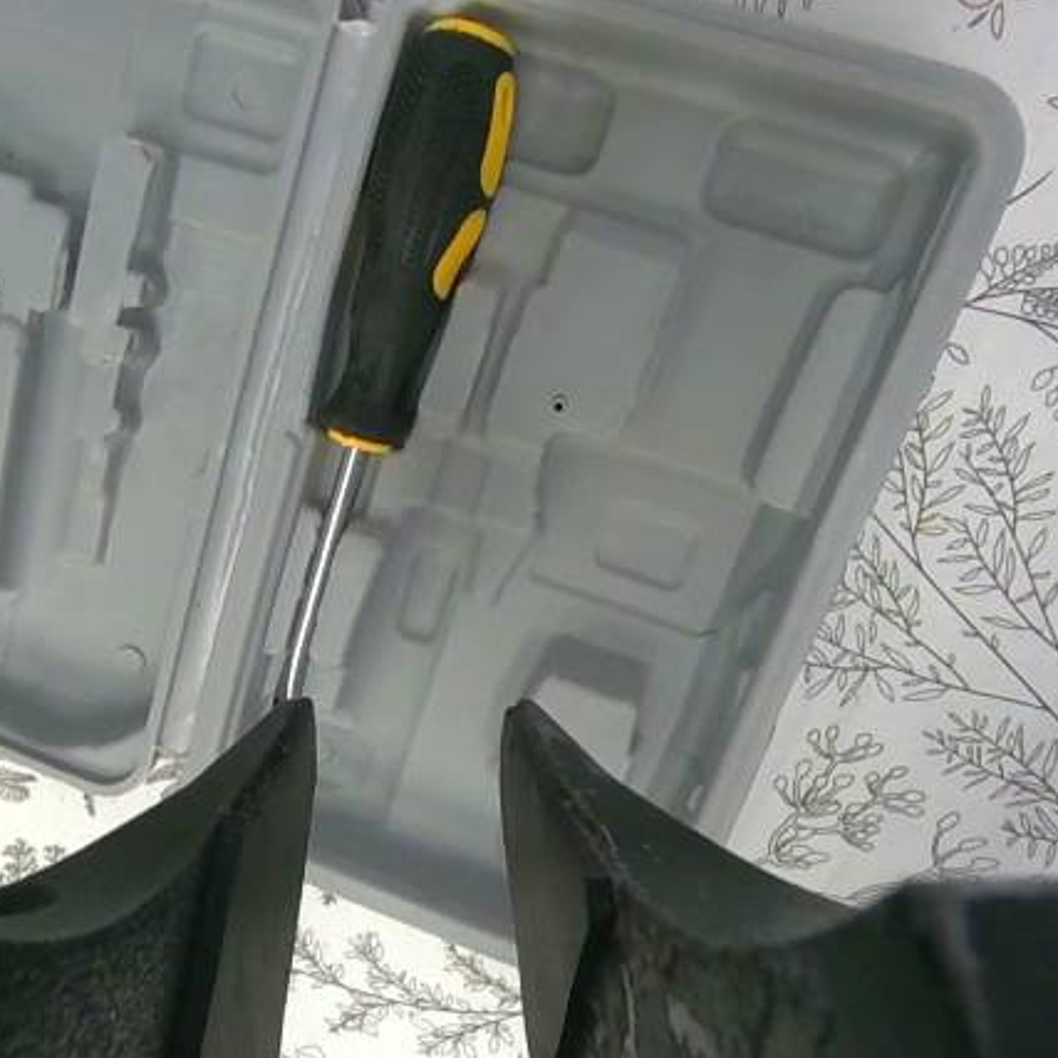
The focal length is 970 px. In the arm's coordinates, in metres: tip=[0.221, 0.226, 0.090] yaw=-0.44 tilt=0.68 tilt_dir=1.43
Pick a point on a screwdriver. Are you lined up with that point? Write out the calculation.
Screwdriver: pixel (415, 216)
Where the gripper would land if lowered straight down: (493, 597)
Gap right in the picture ~ -0.012 m
Gap up in the picture ~ 0.082 m
Picture right, in the arm's axes = (cos(yaw), sin(yaw)) = (cos(-0.44), sin(-0.44)) = (0.905, -0.426)
Picture up, in the arm's axes = (-sin(yaw), cos(yaw)) = (0.426, 0.905)
Move = gap right * picture right + gap up * picture up = -0.012 * (0.905, -0.426) + 0.082 * (0.426, 0.905) = (0.024, 0.079) m
New position = tip + move = (0.221, 0.226) + (0.024, 0.079) = (0.245, 0.305) m
Distance to move = sqrt(0.024**2 + 0.079**2) = 0.083 m
Lined up (within 0.02 m)? 0.083 >= 0.02, so no
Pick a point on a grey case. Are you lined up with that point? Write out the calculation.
Grey case: pixel (774, 365)
Where the gripper would land if lowered straight down: (493, 597)
Gap right in the picture ~ 0.059 m
Gap up in the picture ~ 0.053 m
Picture right, in the arm's axes = (cos(yaw), sin(yaw)) = (cos(-0.44), sin(-0.44)) = (0.905, -0.426)
Picture up, in the arm's axes = (-sin(yaw), cos(yaw)) = (0.426, 0.905)
Move = gap right * picture right + gap up * picture up = 0.059 * (0.905, -0.426) + 0.053 * (0.426, 0.905) = (0.076, 0.023) m
New position = tip + move = (0.221, 0.226) + (0.076, 0.023) = (0.297, 0.249) m
Distance to move = sqrt(0.076**2 + 0.023**2) = 0.079 m
Lined up (within 0.02 m)? 0.079 >= 0.02, so no
